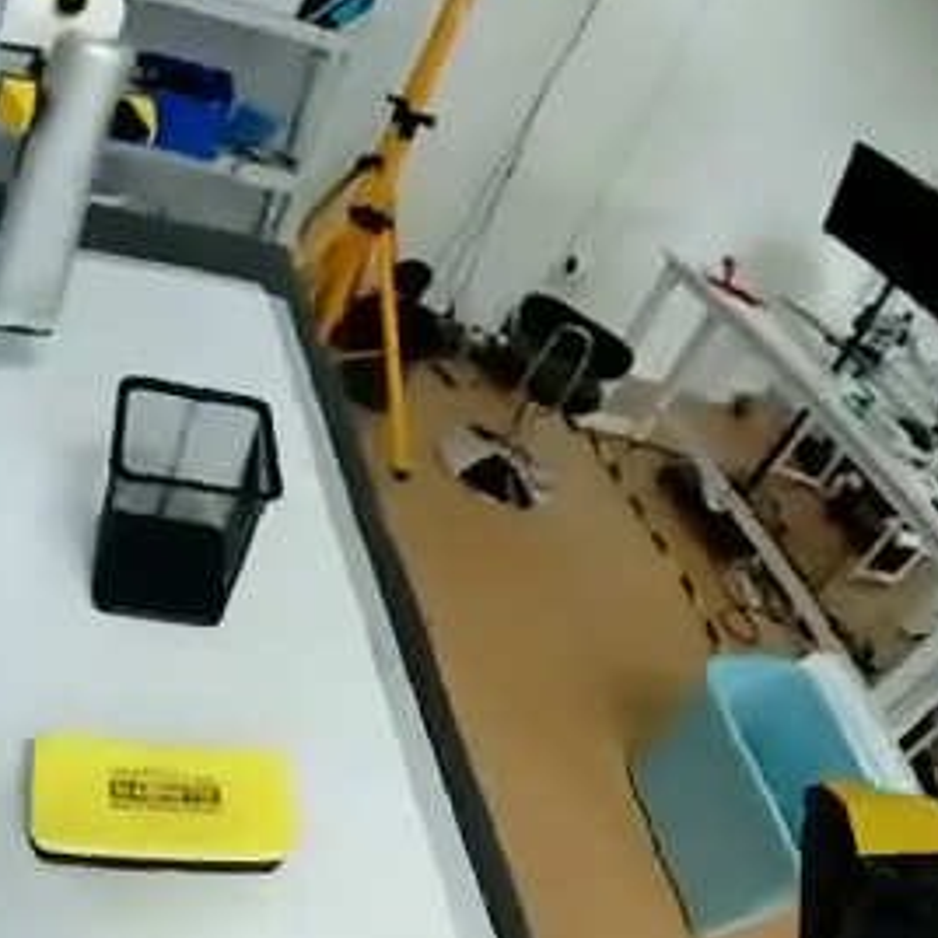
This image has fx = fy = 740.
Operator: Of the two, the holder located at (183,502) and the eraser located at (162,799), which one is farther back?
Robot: The holder
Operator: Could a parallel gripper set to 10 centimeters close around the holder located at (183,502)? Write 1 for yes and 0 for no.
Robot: 1
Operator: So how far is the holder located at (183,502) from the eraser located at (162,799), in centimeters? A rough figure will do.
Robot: About 13 centimeters
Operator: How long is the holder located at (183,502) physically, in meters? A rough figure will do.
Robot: About 0.12 meters
